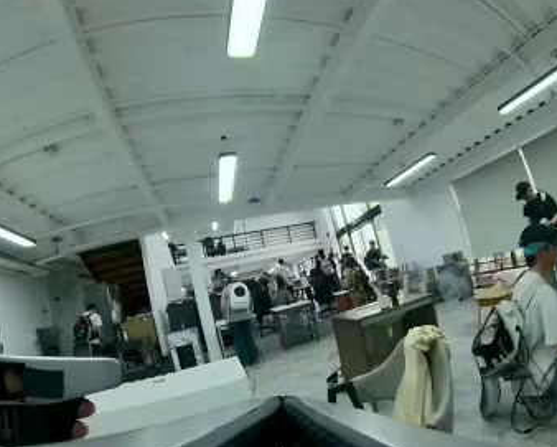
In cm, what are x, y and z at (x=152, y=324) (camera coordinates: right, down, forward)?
(-226.6, 169.5, 391.3)

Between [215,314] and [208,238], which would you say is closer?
[215,314]

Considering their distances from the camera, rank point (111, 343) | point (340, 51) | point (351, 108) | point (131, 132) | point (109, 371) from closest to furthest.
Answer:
1. point (109, 371)
2. point (340, 51)
3. point (131, 132)
4. point (351, 108)
5. point (111, 343)

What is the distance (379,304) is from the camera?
172.5 cm

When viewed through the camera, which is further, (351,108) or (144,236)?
(144,236)

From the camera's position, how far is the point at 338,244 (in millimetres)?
5281

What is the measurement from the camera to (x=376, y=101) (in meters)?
2.722

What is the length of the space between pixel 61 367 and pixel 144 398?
5.903 ft

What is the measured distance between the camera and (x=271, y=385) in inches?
97.43

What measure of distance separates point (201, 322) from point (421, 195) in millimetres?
5002

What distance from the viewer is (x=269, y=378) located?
8.880 feet

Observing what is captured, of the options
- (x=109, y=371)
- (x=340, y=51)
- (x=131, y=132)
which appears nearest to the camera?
(x=109, y=371)

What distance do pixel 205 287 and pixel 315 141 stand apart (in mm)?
2914

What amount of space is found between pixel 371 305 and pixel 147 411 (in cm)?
194.1

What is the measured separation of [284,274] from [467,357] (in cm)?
331.6

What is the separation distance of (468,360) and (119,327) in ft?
16.709

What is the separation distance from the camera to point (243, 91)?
2.262 meters

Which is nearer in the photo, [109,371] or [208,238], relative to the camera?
[109,371]

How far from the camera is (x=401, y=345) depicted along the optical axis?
85.4 centimetres

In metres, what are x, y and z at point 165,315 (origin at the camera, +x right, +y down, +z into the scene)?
(-2.189, 1.690, 4.321)

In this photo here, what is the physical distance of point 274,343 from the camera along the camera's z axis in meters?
4.406

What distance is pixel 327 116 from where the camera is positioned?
9.423 feet

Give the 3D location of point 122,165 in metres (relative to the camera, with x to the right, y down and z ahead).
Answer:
(-1.792, -0.730, 2.710)
